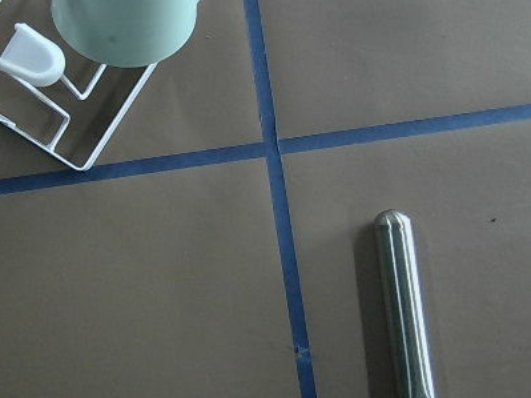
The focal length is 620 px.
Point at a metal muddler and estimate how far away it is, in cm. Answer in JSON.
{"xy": [394, 232], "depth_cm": 38.2}
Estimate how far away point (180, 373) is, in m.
0.395
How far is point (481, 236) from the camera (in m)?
0.400
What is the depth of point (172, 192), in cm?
40.0
